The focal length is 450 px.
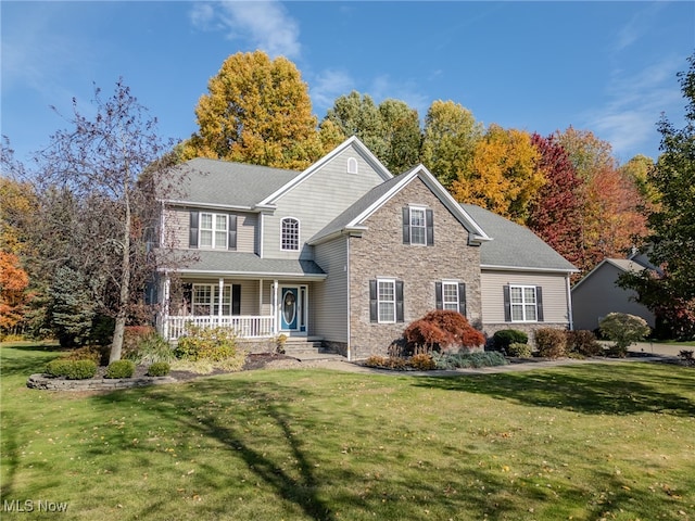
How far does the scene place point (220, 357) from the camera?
53.3ft

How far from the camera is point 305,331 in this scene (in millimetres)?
21234

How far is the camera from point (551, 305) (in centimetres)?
2420

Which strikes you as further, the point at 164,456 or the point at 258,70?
the point at 258,70

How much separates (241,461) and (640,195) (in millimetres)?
42454

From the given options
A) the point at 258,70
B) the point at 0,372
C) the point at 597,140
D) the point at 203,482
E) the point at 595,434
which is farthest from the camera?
the point at 597,140

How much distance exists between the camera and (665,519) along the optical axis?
4789 millimetres

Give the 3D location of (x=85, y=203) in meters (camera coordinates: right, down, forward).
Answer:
(-7.92, -1.72, 13.73)

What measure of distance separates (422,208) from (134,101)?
12137 millimetres

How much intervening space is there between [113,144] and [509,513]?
14.1m

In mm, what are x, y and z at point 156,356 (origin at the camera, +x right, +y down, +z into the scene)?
(-6520, 3288, 15562)

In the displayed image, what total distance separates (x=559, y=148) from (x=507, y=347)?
80.1 ft

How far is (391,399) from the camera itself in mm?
10492

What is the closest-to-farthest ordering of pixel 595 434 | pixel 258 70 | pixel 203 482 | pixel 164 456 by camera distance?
pixel 203 482 → pixel 164 456 → pixel 595 434 → pixel 258 70

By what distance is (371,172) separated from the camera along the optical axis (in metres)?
23.9

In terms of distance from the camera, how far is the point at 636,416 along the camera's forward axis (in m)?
9.54

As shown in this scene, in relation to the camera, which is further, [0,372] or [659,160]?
[0,372]

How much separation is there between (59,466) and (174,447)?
149cm

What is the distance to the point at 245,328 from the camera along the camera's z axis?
19.0m

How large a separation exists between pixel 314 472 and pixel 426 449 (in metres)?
1.91

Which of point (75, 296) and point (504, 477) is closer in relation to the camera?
point (504, 477)

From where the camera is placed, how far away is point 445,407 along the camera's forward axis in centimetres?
981

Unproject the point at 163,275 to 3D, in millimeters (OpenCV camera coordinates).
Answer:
(-6714, 535, 16594)
